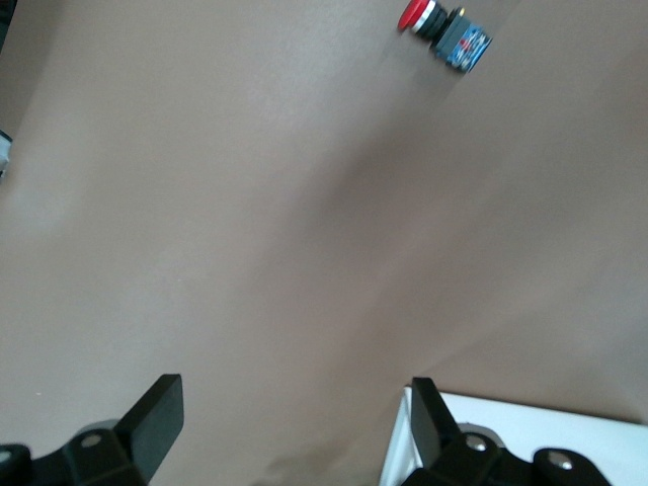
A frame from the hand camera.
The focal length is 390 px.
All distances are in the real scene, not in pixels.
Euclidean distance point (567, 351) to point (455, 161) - 0.300 metres
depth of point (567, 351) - 0.502 metres
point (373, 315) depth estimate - 0.496 metres
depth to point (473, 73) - 0.379 metres
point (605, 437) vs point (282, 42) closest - point (282, 42)
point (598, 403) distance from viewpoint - 0.532 metres
